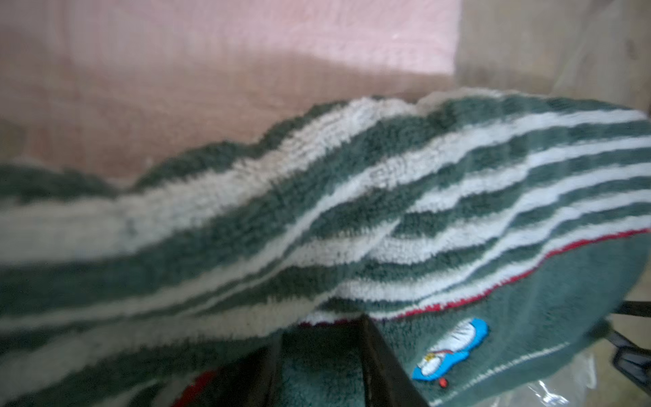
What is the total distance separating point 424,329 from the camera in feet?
0.383

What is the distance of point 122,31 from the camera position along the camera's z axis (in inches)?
2.71

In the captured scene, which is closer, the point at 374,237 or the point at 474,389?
the point at 374,237

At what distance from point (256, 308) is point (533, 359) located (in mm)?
217

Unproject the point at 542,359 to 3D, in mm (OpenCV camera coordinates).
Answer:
(168, 113, 180)

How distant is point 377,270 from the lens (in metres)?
0.099

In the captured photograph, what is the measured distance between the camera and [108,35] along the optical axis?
6.9cm

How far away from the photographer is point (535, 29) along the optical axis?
0.149m

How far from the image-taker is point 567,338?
178 mm

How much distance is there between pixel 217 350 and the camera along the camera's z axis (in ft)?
0.245

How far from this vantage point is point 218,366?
3.01 inches

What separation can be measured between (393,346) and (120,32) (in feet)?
0.493

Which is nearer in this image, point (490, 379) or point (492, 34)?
point (492, 34)

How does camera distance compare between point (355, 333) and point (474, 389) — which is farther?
point (474, 389)

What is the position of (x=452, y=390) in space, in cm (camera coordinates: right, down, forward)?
(8.0, 11.1, 14.7)

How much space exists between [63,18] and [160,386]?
10.8 centimetres

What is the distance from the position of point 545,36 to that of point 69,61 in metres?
0.252

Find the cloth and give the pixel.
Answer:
[387,197]
